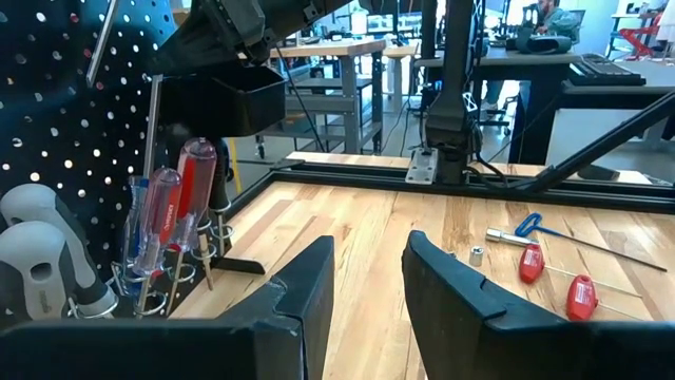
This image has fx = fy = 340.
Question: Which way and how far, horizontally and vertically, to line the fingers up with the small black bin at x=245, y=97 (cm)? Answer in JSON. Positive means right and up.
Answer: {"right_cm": -9.2, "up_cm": 3.3}

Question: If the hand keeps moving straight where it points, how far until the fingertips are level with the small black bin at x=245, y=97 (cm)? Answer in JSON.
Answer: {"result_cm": 20.5}

